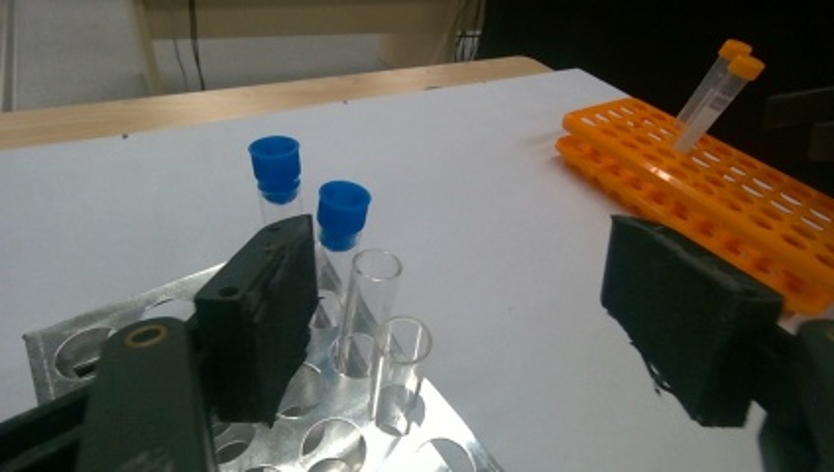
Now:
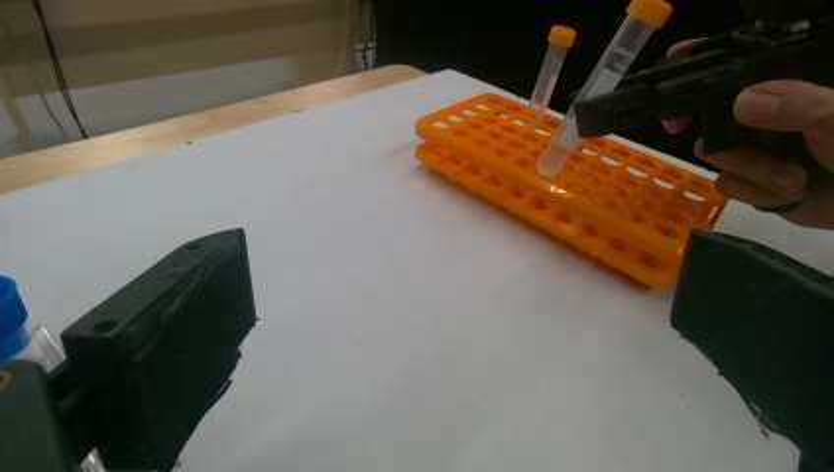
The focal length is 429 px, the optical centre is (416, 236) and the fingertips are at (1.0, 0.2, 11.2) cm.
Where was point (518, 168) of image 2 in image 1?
[668, 174]
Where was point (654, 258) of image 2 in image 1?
[803, 285]
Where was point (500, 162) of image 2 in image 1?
[650, 166]
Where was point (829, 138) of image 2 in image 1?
out of view
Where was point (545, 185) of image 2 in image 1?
[696, 196]
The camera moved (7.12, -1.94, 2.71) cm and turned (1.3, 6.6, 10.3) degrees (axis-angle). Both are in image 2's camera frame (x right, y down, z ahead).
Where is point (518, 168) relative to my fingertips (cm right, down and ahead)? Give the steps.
In image 1: (668, 174)
Lens distortion: small
Corrected for the turn = (668, 174) rotated by (-1.3, -6.6, -10.3) degrees = (592, 150)
Parallax in x = 592 - 518 = 74 px
Pixels from centre = 592 - 416 = 176 px
Depth = (focal length * move right - pixels from centre * move ahead) / parallax = (429 * 7.12 - 176 * 2.71) / 74 = (3054.48 - 476.96) / 74 = 2577.52 / 74 = 34.8 cm
Right of the camera = (x - centre x) * depth / focal length = (518 - 416) * 34.8 / 429 = 8.3 cm
Down from the camera = (y - centre y) * depth / focal length = (168 - 236) * 34.8 / 429 = -5.5 cm
From the fingertips = (right, down, depth) - fingertips = (8.3, -5.5, 34.8) - (1.0, 0.2, 11.2) = (7.3, -5.7, 23.6) cm
Between the fingers? no
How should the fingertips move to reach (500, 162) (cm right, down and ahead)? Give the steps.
In image 1: (650, 166)
Lens distortion: small
Corrected for the turn = (650, 166) rotated by (-1.3, -6.6, -10.3) degrees = (575, 145)
Parallax in x = 575 - 500 = 75 px
Pixels from centre = 575 - 416 = 159 px
Depth = (focal length * move right - pixels from centre * move ahead) / parallax = (429 * 7.12 - 159 * 2.71) / 75 = (3054.48 - 430.89) / 75 = 2623.59 / 75 = 35.0 cm
Right of the camera = (x - centre x) * depth / focal length = (500 - 416) * 35.0 / 429 = 6.9 cm
Down from the camera = (y - centre y) * depth / focal length = (162 - 236) * 35.0 / 429 = -6.0 cm
From the fingertips = (right, down, depth) - fingertips = (6.9, -6.0, 35.0) - (1.0, 0.2, 11.2) = (5.9, -6.2, 23.8) cm
Between the fingers? no
